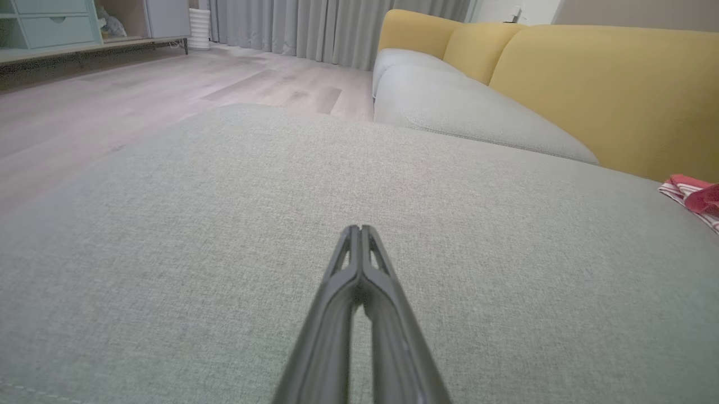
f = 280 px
What distance is the spot at pixel [619, 53] from the camera at? Give it in millimeters.
Answer:
743 millimeters
What distance is the spot at pixel [234, 252] from the camera at? Give it in millimeters.
Answer:
188 millimeters
What distance is the spot at pixel [200, 176] from the camera at? Give it in millimeters.
Answer:
251 millimeters
What distance is the spot at pixel [104, 141] from the camera at? Give it in millimeters.
Answer:
997 millimeters
What distance is the spot at pixel [417, 44] from the camera at? Give it in millimeters.
Answer:
2533 millimeters
What distance is the spot at pixel [547, 96] from the camera at? Give it in millimeters.
Answer:
1015 millimeters
The spot at pixel [87, 309] — depth? Give it in millimeters.
Answer:
147 millimeters
